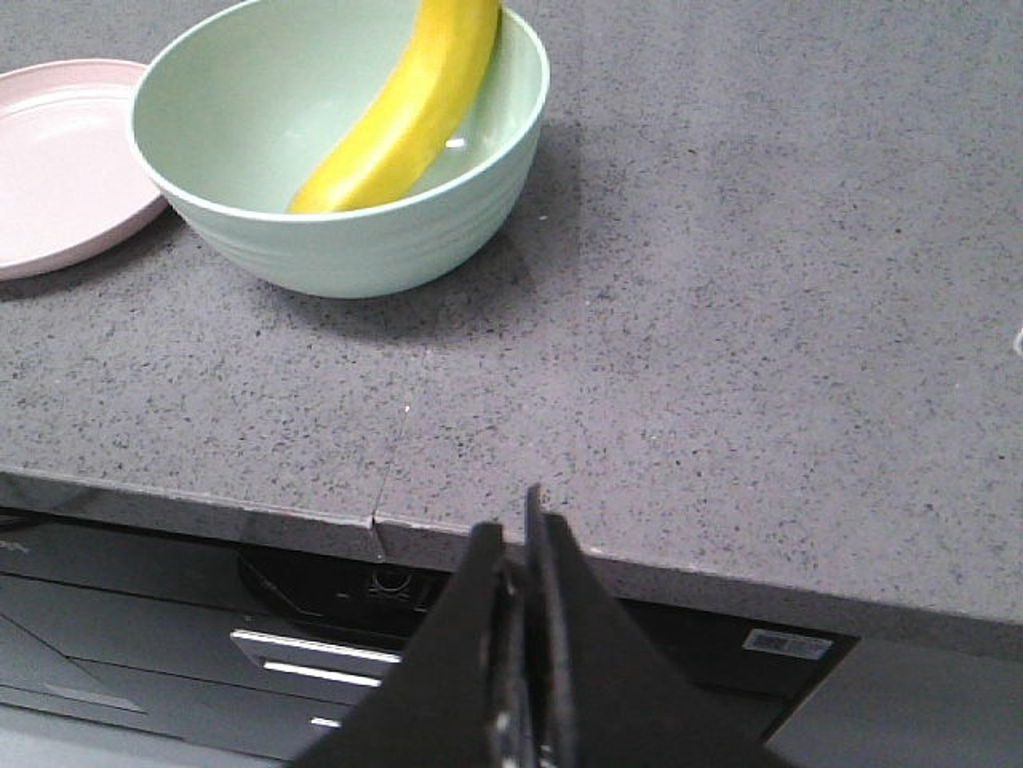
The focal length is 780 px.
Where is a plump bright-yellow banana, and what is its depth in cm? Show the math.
Location: (424, 100)
Edges: (377, 95), (447, 140)
Size in pixels = √((447 − 377)² + (140 − 95)²) = 83 px
Actual size ≈ 4.2 cm
Depth = focal length × actual size ÷ size in pixels = 780 × 4.2 ÷ 83 = 39.5 cm
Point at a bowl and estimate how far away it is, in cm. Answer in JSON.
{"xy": [250, 96], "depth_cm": 43.7}
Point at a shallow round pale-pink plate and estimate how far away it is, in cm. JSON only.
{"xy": [75, 192], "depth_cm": 47.4}
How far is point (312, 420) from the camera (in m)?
0.370
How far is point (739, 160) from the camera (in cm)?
47.6
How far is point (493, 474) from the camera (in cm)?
34.8
